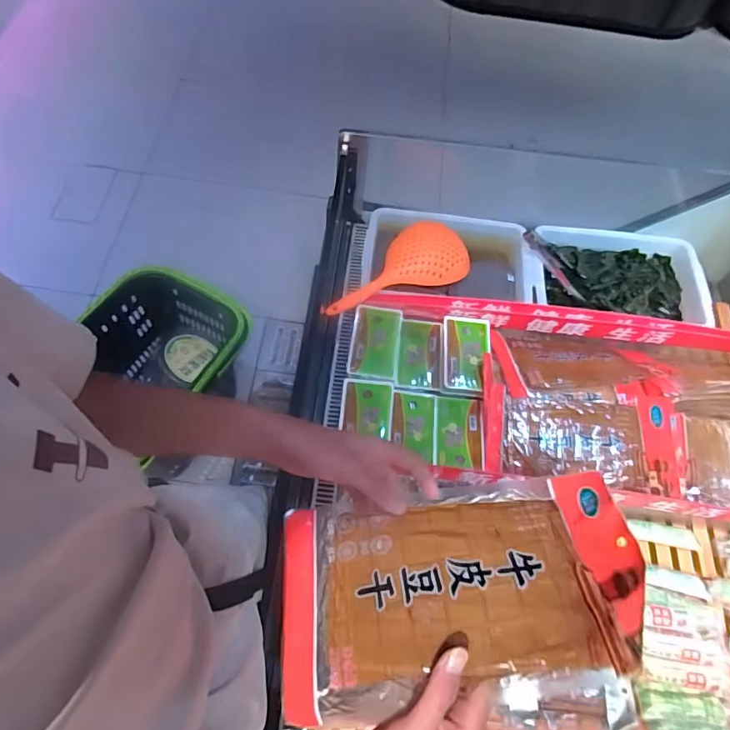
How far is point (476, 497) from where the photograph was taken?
47.1 centimetres

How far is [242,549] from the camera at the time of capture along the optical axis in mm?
577

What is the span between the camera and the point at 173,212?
6.862 feet

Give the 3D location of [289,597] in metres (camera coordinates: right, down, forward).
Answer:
(-0.072, 0.218, 0.454)

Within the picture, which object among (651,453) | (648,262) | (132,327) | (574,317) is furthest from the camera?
(132,327)

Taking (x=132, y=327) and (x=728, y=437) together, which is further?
(x=132, y=327)

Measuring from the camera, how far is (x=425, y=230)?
1015 millimetres

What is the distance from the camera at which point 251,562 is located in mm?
579

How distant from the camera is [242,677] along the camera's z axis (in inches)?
18.28

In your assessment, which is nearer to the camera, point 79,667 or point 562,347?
point 79,667

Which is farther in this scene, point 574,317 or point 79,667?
point 574,317

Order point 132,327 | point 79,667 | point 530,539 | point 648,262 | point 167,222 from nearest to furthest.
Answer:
point 79,667 < point 530,539 < point 648,262 < point 132,327 < point 167,222

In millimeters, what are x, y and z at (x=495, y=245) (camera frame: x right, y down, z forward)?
(283, -262, 1085)

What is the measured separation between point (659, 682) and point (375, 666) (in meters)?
0.601

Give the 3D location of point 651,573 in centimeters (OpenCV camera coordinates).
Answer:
(47.8, 35.0, 82.5)

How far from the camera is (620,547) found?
14.96 inches

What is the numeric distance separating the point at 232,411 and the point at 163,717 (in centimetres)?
23.7

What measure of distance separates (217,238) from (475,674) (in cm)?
207.8

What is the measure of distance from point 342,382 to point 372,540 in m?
0.447

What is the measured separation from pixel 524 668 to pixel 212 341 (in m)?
1.225

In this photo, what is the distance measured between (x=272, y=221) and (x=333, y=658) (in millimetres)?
1949

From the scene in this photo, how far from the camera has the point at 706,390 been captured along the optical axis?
2.903 feet

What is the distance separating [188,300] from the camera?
1.305m
